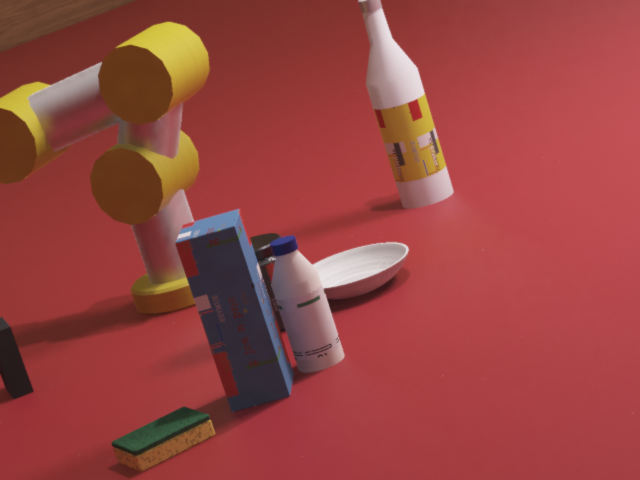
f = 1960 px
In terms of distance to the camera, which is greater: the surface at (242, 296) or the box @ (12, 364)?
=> That would be the box @ (12, 364).
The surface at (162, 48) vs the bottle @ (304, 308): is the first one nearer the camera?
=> no
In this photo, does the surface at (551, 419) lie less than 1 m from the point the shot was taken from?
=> no
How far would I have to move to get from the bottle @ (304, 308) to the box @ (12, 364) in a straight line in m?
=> They're about 0.46 m apart.
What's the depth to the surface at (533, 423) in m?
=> Depth: 1.88 m.
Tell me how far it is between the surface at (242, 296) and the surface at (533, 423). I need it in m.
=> Just about 0.40 m.
